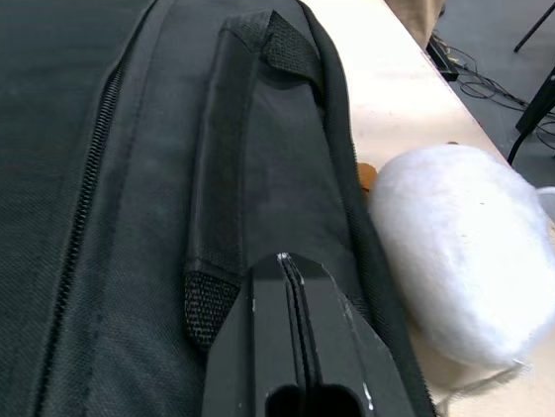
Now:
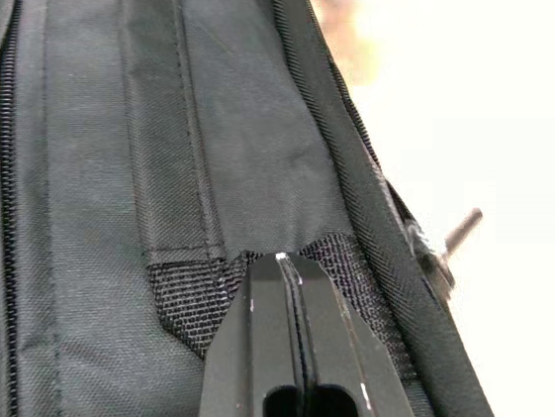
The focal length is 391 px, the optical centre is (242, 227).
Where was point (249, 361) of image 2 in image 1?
on the gripper
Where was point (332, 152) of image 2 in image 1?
[359, 266]
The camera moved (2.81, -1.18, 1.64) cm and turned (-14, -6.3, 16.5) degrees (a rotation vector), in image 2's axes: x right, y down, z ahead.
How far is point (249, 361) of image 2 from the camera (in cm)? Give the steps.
Match in image 1: it moves with the camera, so can't triangulate
Estimated depth ≈ 6.2 cm
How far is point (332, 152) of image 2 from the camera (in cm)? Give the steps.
Match in image 1: (359, 266)
Lens distortion: small
Corrected for the turn = (359, 266) rotated by (14, 6.3, -16.5) degrees = (402, 127)
Parallax in x = 402 - 332 = 70 px
Pixels from centre = 402 - 242 = 160 px
Depth = (focal length × move right - pixels from centre × move ahead) / parallax = (391 × 2.81 - 160 × 1.64) / 70 = (1098.71 - 262.4) / 70 = 836.31 / 70 = 11.9 cm
